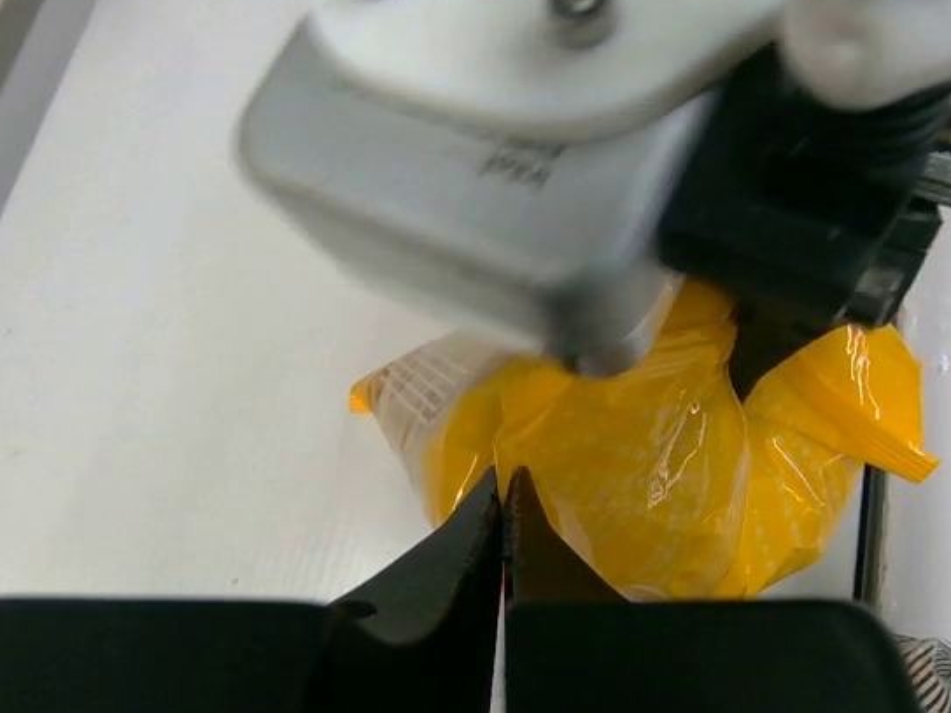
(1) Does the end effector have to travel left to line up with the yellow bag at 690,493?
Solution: nope
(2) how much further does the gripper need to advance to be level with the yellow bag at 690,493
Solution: 0.012 m
